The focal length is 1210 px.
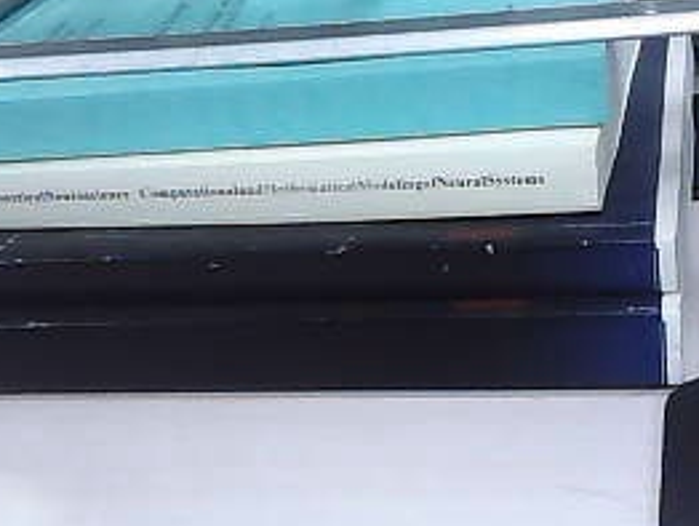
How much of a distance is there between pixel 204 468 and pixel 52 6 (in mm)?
228

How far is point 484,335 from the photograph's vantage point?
388 mm

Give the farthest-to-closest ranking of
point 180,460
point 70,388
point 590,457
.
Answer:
point 70,388 > point 180,460 > point 590,457

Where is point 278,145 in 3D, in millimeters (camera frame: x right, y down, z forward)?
(-24, -40, 418)

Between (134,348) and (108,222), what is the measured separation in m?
0.05

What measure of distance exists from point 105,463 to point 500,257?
0.14 metres

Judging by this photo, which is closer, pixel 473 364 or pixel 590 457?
pixel 590 457

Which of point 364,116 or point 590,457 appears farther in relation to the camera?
point 364,116

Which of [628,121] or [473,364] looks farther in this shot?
[628,121]

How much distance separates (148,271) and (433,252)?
0.10 m

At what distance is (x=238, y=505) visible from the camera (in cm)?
36.5

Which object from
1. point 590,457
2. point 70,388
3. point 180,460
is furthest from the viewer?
point 70,388

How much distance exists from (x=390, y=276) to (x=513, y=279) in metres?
0.04

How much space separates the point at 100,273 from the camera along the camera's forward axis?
427mm

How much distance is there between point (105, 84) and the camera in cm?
42.9

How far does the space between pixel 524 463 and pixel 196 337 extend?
0.407ft

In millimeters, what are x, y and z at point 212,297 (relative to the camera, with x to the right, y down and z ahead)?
(-46, 12, 420)

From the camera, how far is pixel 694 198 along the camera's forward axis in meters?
0.49

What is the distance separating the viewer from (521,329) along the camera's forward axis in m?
0.38

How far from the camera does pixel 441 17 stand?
41.6cm

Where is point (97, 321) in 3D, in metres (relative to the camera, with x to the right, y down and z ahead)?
(-0.085, 0.020, 0.426)

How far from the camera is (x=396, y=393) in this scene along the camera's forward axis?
1.324ft

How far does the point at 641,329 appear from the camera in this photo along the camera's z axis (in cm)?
37.3
